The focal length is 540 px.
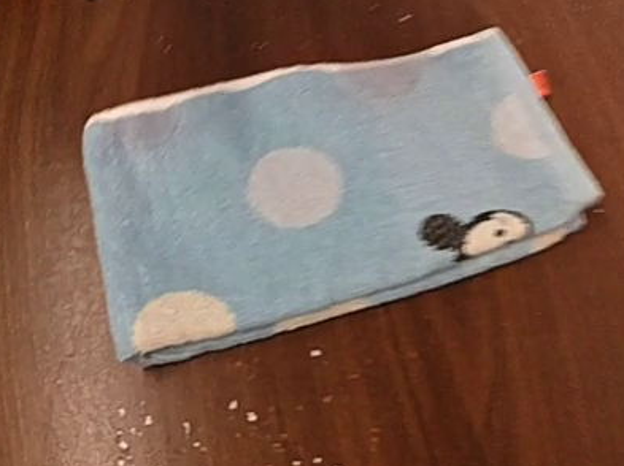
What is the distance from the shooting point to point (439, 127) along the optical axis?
277 mm

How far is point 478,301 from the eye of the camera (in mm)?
257

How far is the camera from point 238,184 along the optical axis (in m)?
0.261

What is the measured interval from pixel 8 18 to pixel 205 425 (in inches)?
12.02

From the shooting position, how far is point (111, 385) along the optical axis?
0.234 metres

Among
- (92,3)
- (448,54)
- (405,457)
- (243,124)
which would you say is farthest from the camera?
(92,3)

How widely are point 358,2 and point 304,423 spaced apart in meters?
0.259

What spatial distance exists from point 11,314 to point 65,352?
0.038 m

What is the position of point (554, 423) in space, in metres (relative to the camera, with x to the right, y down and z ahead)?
(0.118, 0.094, 0.234)

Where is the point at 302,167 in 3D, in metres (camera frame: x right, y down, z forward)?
(-0.005, -0.032, 0.266)

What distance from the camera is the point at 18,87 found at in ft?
0.975

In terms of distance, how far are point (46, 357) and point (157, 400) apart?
6.1 cm

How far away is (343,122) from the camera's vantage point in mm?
275

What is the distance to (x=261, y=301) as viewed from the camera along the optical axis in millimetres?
236

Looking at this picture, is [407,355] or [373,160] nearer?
[407,355]

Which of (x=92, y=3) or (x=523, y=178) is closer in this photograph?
(x=523, y=178)

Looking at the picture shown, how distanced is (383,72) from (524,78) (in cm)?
8.2

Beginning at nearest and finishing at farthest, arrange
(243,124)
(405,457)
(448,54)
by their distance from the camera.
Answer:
(405,457) < (243,124) < (448,54)

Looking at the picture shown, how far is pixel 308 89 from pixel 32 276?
17.4 cm

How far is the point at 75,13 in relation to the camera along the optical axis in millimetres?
321

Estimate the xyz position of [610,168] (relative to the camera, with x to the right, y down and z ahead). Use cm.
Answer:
(18.1, -4.2, 29.3)

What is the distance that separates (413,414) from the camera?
0.235 m

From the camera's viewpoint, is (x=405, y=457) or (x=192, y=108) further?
(x=192, y=108)
